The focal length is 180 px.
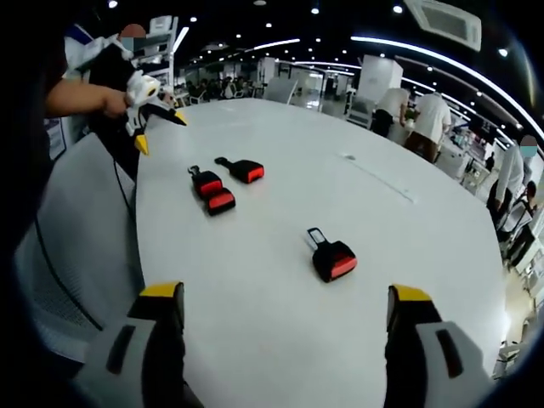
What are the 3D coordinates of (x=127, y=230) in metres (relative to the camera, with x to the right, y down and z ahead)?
(-0.294, 0.045, 0.259)

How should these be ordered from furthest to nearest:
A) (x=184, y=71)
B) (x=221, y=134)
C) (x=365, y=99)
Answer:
(x=184, y=71) > (x=365, y=99) > (x=221, y=134)

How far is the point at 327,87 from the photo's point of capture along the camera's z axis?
485.8cm

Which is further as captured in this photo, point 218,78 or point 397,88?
point 218,78

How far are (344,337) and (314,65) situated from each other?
24.398 feet

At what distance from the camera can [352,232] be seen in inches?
11.63

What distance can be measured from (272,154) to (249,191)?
7.90 inches

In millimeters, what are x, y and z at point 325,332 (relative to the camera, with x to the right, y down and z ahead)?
(55, 145, 167)

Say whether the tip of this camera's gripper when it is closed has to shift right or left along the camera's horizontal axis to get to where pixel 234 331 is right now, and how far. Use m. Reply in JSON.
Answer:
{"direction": "left", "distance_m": 0.053}

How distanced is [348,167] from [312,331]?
452 millimetres

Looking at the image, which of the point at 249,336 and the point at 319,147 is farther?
the point at 319,147

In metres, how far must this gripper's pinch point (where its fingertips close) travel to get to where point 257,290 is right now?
0.10

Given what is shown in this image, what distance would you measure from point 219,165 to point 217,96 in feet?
18.11

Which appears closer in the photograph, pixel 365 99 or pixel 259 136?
pixel 259 136

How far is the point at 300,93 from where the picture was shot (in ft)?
16.54

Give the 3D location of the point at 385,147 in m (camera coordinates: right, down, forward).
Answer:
(0.541, -0.305, 0.753)

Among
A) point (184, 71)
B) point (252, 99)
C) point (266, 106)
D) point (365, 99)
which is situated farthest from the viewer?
point (184, 71)

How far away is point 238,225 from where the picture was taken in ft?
0.94

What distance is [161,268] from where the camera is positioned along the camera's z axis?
0.21 metres

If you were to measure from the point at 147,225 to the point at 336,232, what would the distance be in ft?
1.11

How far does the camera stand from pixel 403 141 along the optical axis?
2.22m

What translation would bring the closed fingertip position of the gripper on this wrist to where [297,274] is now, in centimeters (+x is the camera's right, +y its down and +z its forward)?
(2.3, 2.7, 10.3)

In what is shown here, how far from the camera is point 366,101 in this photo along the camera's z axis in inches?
96.03

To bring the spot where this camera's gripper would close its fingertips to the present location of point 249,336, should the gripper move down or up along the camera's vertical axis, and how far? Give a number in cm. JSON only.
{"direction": "down", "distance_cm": 8.0}

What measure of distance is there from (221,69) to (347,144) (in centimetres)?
640.0

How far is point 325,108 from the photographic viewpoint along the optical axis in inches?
195.67

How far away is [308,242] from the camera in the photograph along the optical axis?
0.27 m
